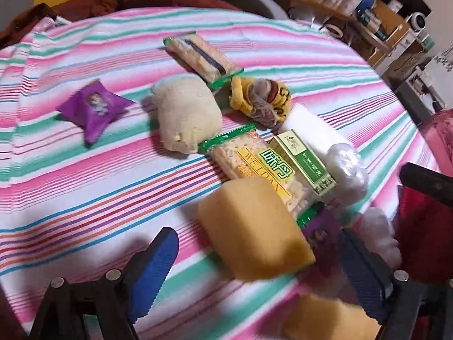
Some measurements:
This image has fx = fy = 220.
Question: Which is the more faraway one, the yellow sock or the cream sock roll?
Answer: yellow sock

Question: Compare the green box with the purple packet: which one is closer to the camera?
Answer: purple packet

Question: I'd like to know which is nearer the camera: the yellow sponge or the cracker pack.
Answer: yellow sponge

